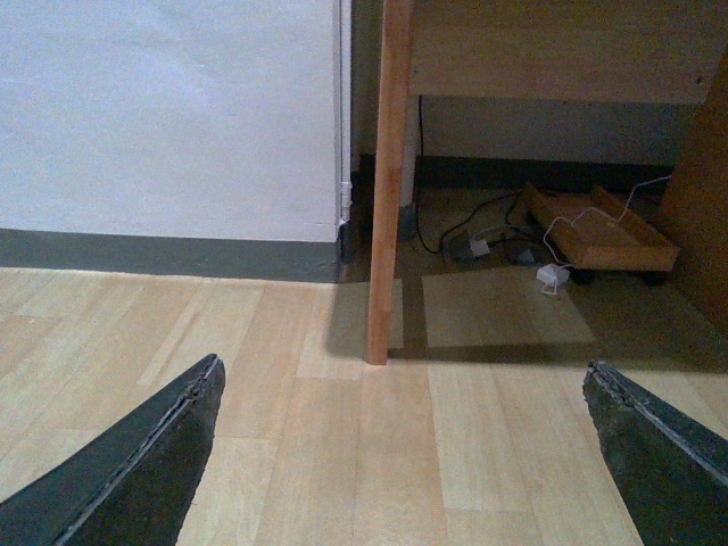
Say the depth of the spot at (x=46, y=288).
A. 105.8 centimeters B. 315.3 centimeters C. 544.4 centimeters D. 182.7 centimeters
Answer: A. 105.8 centimeters
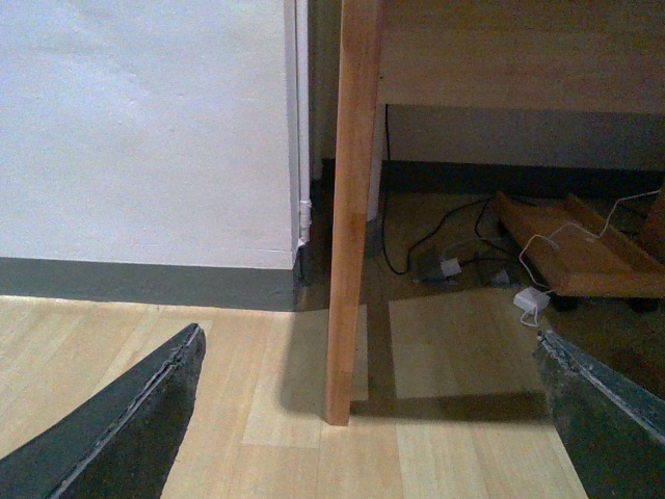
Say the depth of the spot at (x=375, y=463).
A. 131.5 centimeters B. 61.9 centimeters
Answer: B. 61.9 centimeters
